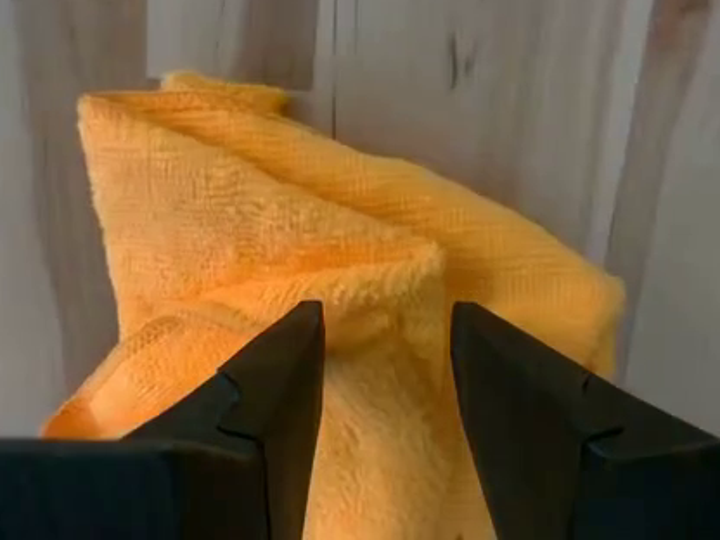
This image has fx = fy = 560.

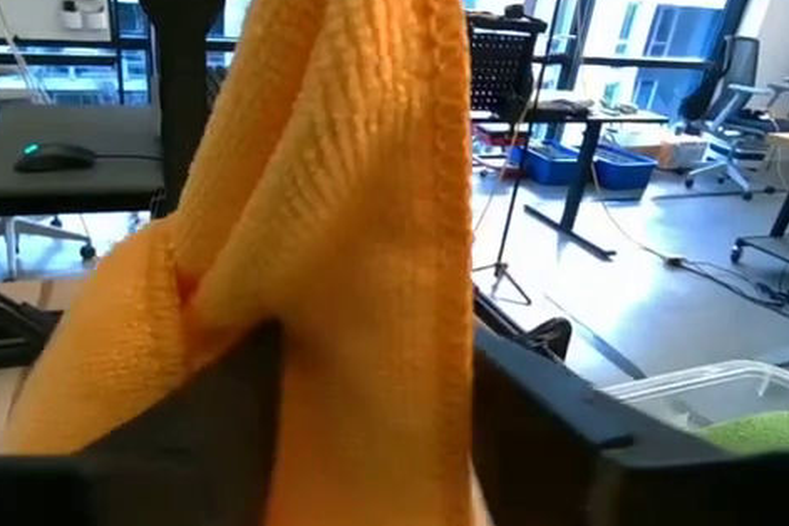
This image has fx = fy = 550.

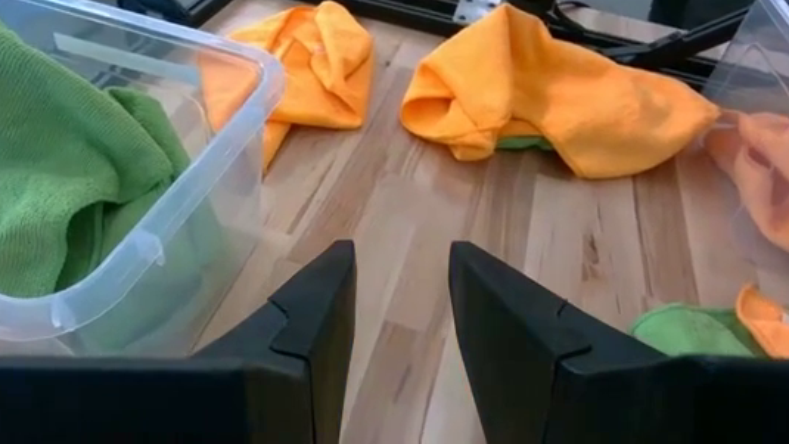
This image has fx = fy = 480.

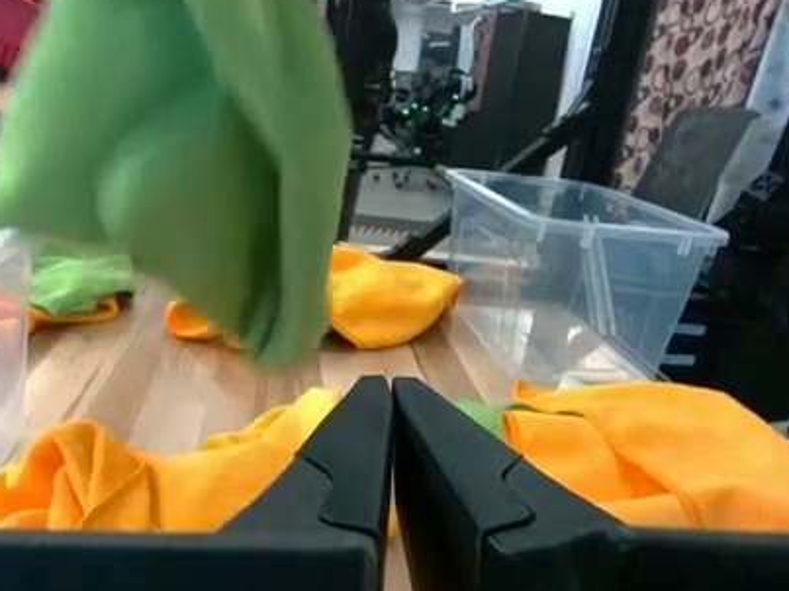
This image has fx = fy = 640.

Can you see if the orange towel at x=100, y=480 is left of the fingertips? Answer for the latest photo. yep
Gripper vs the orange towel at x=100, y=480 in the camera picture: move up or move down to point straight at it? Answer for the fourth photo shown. down
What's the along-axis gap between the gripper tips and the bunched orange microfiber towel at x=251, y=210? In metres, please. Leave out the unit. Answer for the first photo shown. 0.024
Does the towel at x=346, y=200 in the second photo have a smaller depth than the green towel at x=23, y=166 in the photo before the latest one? yep
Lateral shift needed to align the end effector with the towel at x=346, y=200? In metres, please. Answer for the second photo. left: 0.007
